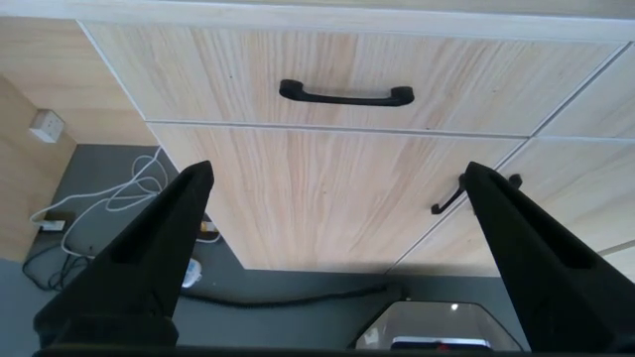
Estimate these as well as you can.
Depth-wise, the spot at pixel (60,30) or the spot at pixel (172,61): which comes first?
the spot at pixel (172,61)
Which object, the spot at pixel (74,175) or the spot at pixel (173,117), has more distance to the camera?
the spot at pixel (74,175)
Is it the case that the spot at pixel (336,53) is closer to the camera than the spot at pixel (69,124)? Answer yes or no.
yes
